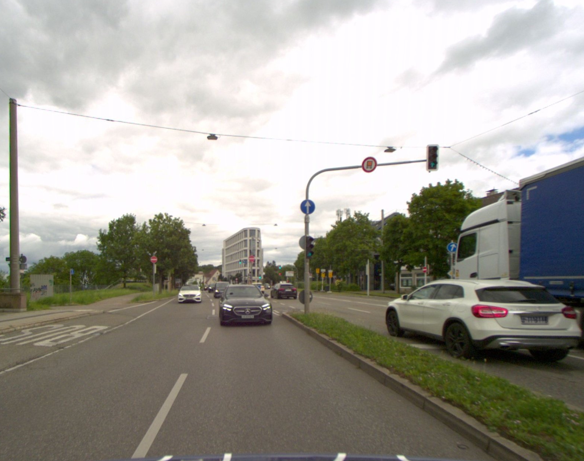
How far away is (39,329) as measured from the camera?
1011 centimetres

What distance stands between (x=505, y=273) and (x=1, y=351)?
43.3 feet

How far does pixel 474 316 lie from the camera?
21.3 feet

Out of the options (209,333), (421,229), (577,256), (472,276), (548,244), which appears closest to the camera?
(577,256)

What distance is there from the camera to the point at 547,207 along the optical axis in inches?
385

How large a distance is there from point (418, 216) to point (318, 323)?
91.2 feet

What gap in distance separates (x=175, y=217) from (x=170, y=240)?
178 inches

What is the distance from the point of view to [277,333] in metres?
10.8

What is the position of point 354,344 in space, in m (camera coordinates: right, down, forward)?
(1.36, 2.64, 7.85)

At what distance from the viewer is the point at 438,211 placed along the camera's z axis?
34624mm

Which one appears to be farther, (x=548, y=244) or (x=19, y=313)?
(x=19, y=313)

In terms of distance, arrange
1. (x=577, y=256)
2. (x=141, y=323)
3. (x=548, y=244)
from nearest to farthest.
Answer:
(x=577, y=256), (x=548, y=244), (x=141, y=323)

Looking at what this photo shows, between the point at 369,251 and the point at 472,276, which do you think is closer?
the point at 472,276

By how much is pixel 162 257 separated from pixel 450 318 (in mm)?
30893

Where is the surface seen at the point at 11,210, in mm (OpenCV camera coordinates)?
(-14317, -1185, 15199)

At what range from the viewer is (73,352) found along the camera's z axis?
7.35 meters

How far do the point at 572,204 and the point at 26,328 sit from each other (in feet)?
49.7

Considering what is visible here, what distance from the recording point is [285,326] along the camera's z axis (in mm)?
12744

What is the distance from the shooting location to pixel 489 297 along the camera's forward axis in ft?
21.4

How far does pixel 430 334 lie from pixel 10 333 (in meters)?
11.8

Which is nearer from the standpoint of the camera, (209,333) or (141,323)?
(209,333)

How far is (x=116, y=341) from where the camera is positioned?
8.87m

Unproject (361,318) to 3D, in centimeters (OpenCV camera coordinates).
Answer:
(299, 405, 1575)
